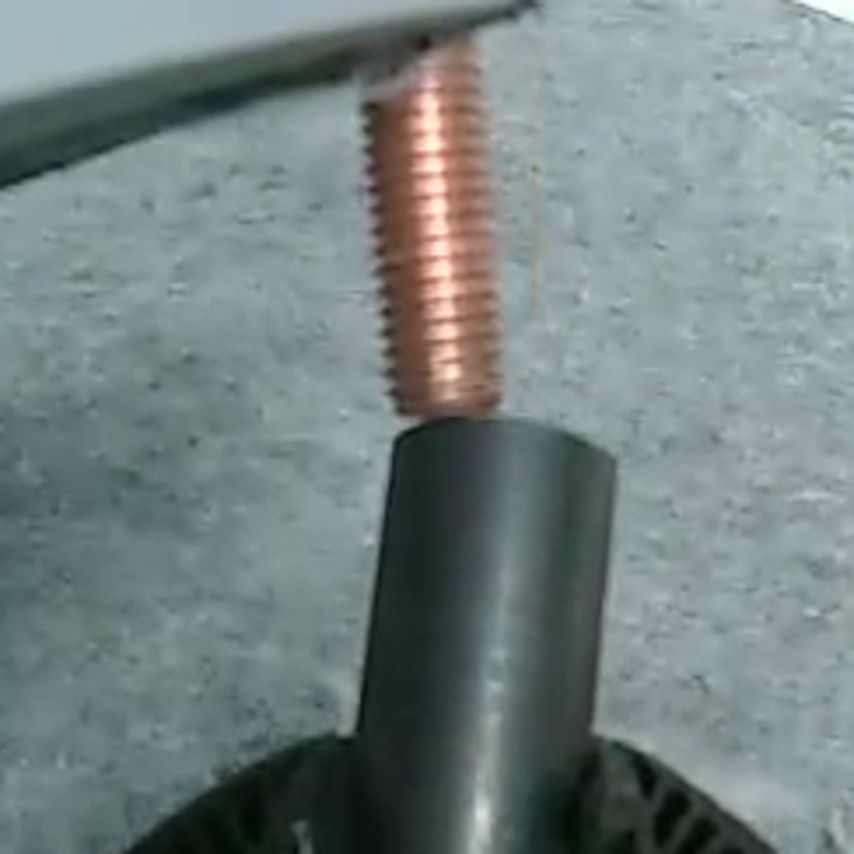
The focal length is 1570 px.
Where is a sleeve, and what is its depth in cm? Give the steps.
Position in the image: (481, 638)
Opposite edges: (368, 644), (597, 667)
Span in the image = √((597 − 368)² + (667 − 644)²) = 230 px
Actual span ≈ 1.9 cm
Distance = focal length × actual span ÷ span in the image = 1570 × 1.9 ÷ 230 = 13.0 cm
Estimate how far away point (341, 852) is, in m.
0.122
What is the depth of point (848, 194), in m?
0.400
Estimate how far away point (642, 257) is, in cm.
36.7
